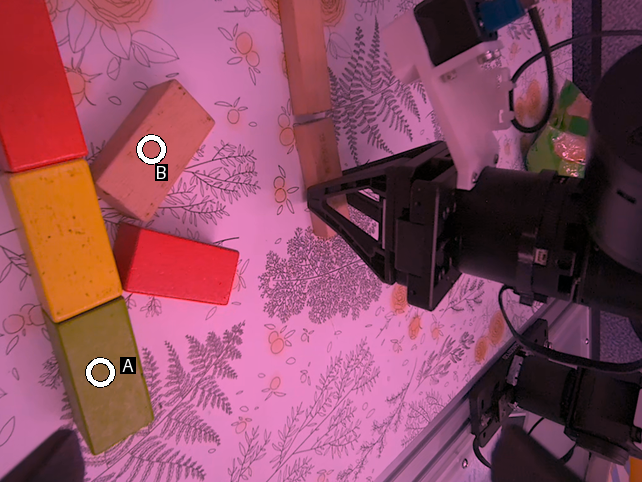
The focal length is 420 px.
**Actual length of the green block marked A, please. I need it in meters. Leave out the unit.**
0.060

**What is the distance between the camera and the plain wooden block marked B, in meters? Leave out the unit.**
0.194

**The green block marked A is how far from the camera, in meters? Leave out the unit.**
0.186

